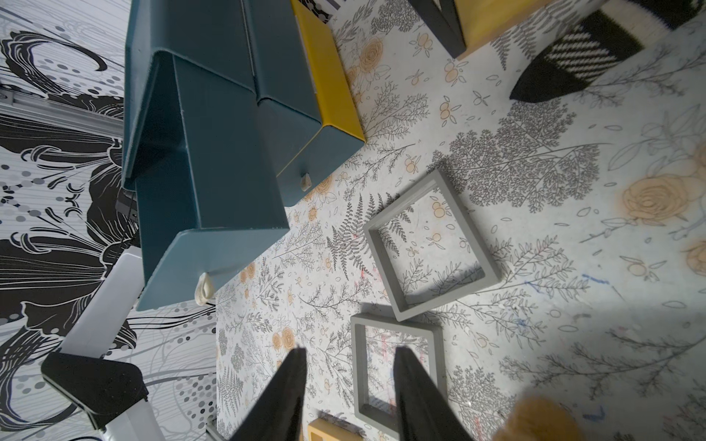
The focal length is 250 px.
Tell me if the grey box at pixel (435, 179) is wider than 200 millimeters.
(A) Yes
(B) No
(B) No
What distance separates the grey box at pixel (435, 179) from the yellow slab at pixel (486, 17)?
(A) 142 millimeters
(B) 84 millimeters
(A) 142 millimeters
